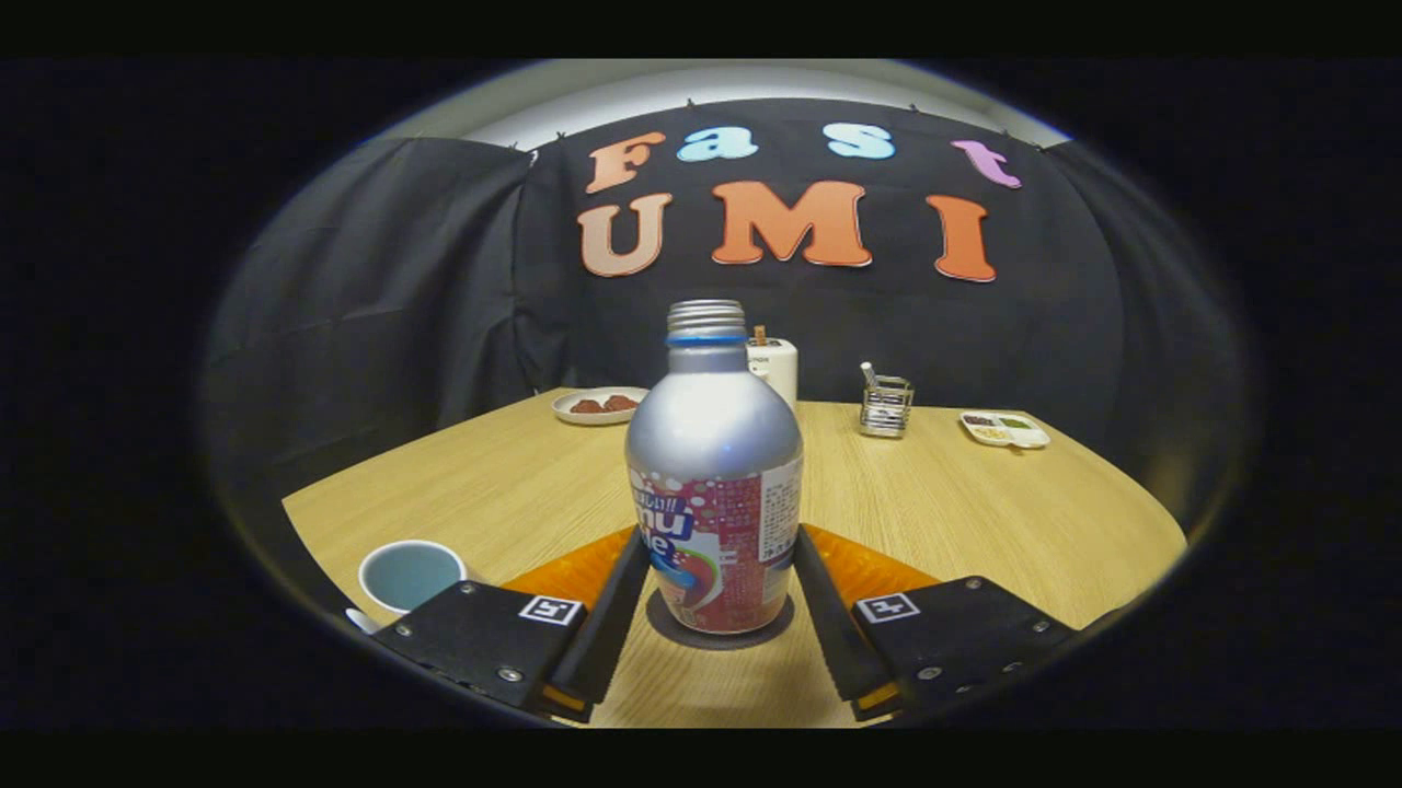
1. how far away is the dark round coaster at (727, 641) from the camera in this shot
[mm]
around 160 mm
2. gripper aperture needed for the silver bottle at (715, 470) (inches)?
around 2.4 in
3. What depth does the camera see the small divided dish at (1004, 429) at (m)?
around 0.433 m
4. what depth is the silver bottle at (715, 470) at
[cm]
around 10.8 cm
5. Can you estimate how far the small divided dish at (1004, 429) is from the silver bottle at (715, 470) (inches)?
around 23.2 in
